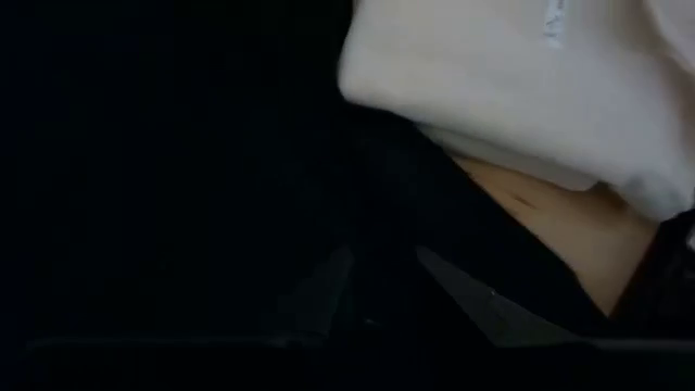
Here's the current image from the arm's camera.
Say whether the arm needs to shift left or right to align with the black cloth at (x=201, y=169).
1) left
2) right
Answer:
1
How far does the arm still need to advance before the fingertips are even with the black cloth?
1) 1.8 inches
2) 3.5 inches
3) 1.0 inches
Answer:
2
